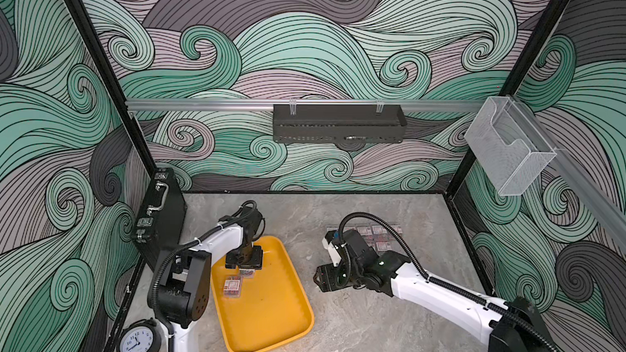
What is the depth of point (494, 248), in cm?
102.1
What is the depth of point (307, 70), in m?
0.897
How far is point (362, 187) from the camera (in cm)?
125.8
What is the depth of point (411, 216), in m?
1.161
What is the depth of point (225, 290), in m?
0.935
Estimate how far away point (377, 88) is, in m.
0.950
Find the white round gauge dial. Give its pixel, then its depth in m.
(138, 342), 0.829 m
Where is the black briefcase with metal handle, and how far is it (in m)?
(156, 234), 0.868 m
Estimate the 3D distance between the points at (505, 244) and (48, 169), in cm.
128.8
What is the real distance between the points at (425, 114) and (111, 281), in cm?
114.9
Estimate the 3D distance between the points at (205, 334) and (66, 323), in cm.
34.3
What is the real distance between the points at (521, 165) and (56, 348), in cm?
123.0
